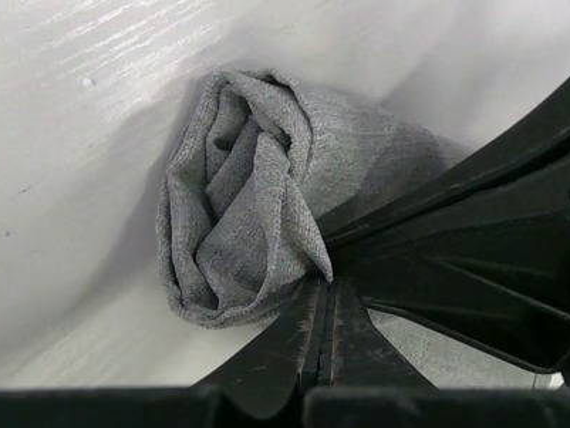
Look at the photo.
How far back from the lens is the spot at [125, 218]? The depth is 6.3 in.
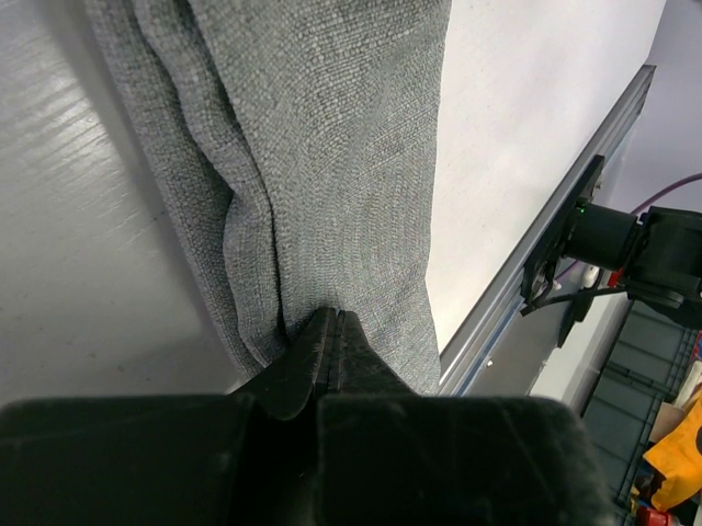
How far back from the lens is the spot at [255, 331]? The depth is 4.6 in.
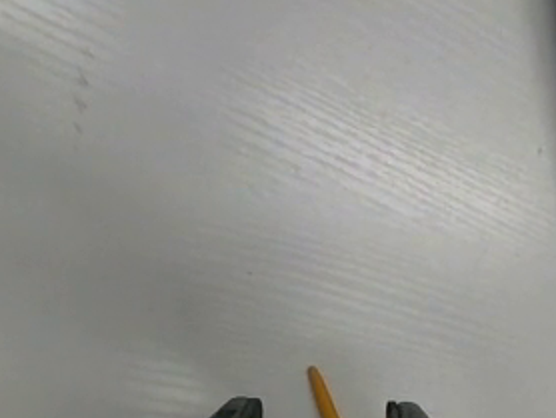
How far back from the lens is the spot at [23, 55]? The depth is 10.1 in.
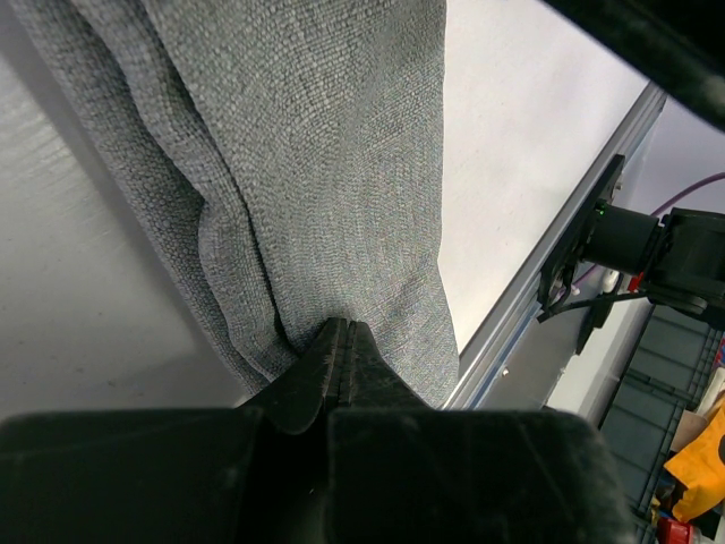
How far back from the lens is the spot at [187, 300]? The depth is 3.9 in.
